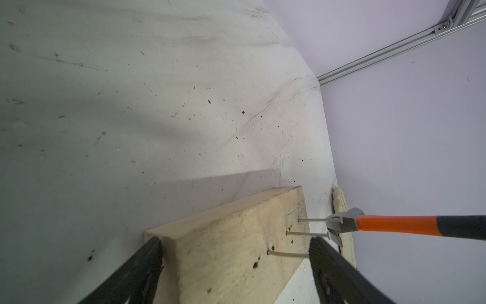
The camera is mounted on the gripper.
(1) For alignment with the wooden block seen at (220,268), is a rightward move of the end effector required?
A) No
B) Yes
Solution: A
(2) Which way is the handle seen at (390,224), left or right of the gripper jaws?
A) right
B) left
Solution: A
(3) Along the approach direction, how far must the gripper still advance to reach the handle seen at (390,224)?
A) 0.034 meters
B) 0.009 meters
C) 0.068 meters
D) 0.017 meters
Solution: C
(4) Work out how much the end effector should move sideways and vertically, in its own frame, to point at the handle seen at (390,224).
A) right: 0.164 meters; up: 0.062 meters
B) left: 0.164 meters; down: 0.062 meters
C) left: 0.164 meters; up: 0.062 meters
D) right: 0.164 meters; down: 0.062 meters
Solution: D
